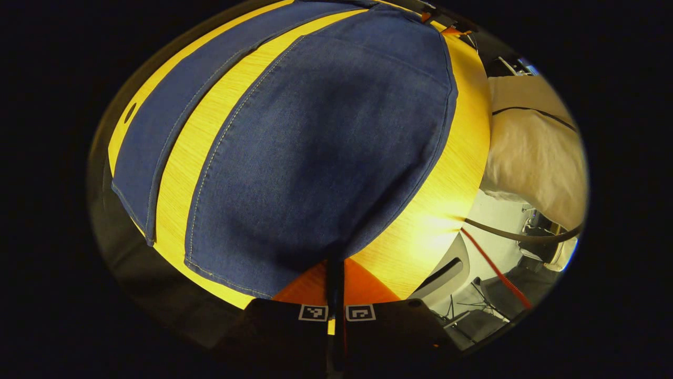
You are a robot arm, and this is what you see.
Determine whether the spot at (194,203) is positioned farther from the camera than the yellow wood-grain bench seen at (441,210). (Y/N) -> N
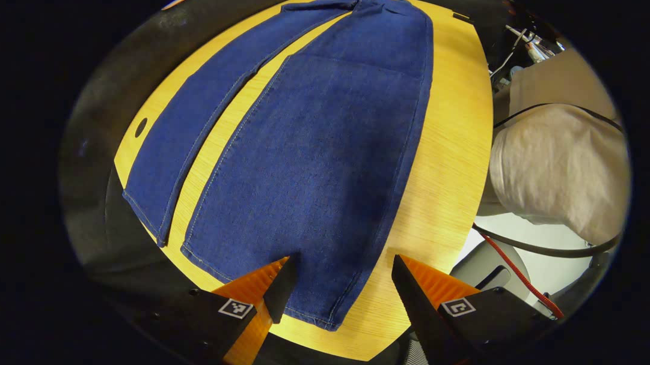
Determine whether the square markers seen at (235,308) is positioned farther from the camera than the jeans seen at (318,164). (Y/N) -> N
